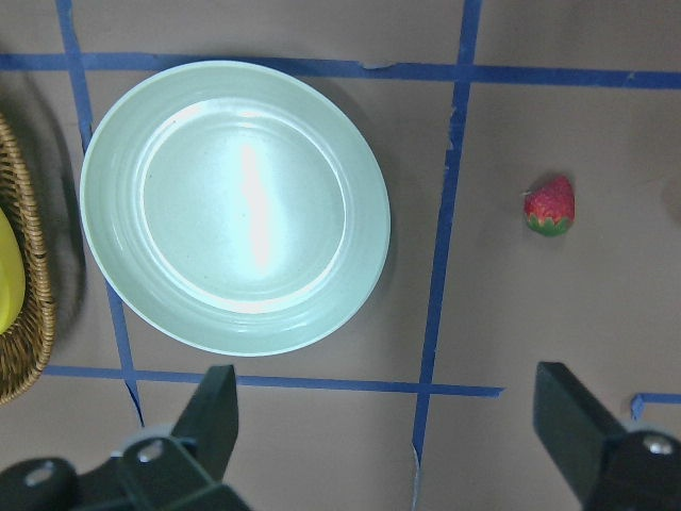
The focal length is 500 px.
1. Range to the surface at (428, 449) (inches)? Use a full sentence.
The surface at (428, 449) has a depth from the camera of 16.6in.
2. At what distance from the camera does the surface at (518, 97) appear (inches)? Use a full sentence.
The surface at (518, 97) sits 11.9in from the camera.
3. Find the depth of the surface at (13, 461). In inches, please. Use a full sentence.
From the lens, the surface at (13, 461) is about 17.5in away.
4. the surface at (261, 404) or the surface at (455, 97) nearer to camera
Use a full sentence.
The nearer to the camera, of the surface at (261, 404) and the surface at (455, 97), is the surface at (455, 97).
